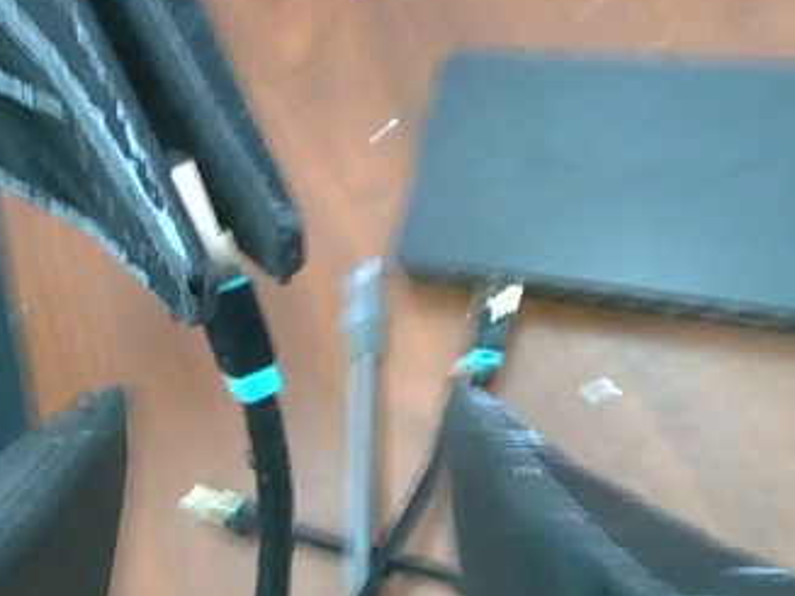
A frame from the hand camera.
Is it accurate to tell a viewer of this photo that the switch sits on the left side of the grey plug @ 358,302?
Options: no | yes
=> no
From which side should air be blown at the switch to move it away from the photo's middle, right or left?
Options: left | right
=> left
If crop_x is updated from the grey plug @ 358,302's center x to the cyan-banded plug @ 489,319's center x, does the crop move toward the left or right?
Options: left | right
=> right
